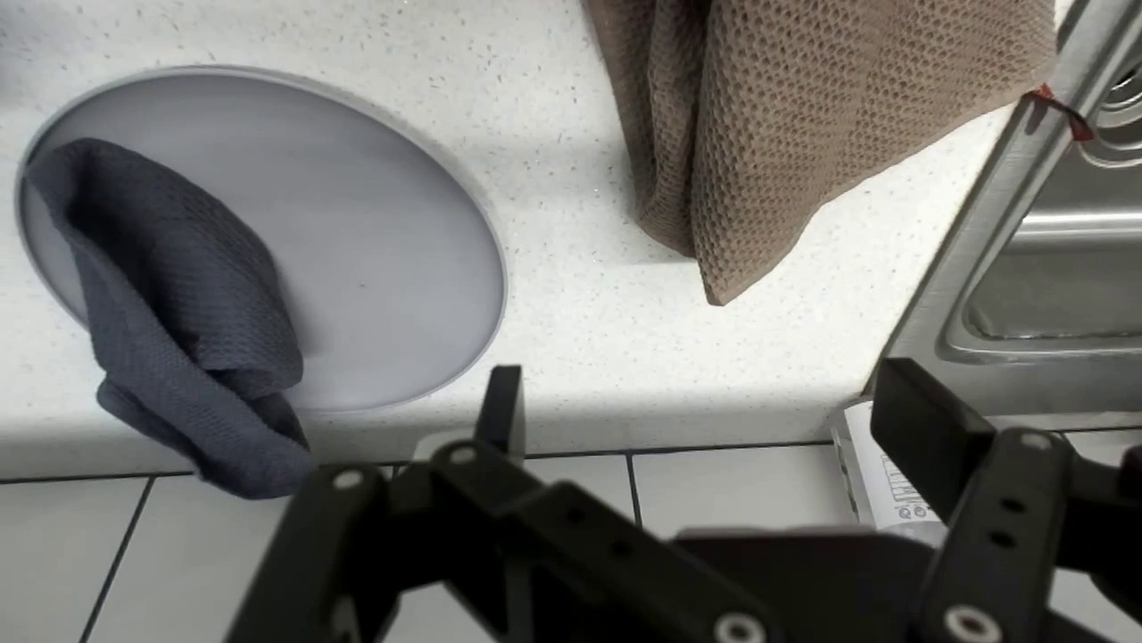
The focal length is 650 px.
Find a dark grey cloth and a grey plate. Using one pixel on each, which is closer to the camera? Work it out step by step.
Dark grey cloth: at (188, 295), depth ≈ 34.9 cm
Grey plate: at (384, 240), depth ≈ 38.6 cm
Compare the depths: 34.9 < 38.6
Closer: dark grey cloth
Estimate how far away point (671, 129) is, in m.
0.303
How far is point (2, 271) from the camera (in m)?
0.387
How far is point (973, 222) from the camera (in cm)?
41.5
